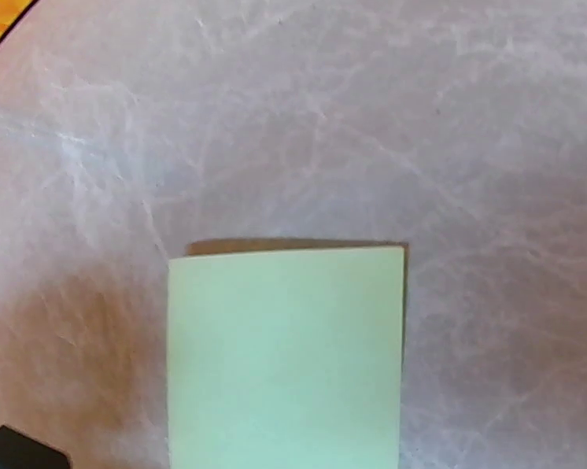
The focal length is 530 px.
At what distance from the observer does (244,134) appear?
21.9 centimetres

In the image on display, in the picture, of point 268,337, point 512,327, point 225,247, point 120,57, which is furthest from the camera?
point 120,57

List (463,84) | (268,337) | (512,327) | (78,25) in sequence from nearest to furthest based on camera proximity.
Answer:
(512,327) → (463,84) → (268,337) → (78,25)

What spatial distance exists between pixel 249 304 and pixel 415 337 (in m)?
0.068

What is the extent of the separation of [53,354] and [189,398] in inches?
4.91

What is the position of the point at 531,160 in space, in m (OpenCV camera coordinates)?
(0.071, -0.025, 0.147)

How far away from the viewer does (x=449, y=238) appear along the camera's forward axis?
0.517 ft

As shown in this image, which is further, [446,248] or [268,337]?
[268,337]

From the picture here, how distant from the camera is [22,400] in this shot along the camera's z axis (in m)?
0.303

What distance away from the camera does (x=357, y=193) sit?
0.593 feet

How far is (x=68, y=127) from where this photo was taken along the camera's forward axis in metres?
0.323

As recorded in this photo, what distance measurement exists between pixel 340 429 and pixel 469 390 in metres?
0.046

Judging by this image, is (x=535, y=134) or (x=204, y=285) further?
(x=204, y=285)

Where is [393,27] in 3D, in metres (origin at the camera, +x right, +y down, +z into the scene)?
(0.034, -0.080, 0.188)

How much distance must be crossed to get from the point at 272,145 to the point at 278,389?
0.094 m

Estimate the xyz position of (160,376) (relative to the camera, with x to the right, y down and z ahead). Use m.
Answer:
(-0.060, 0.060, 0.222)

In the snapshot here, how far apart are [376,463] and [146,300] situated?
131 millimetres

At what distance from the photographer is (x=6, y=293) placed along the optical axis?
0.339 metres

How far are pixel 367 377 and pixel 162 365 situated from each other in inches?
3.97

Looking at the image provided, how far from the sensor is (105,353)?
250mm

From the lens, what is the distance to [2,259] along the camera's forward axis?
1.161 feet

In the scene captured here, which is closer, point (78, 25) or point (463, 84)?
point (463, 84)

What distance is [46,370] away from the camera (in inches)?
11.25
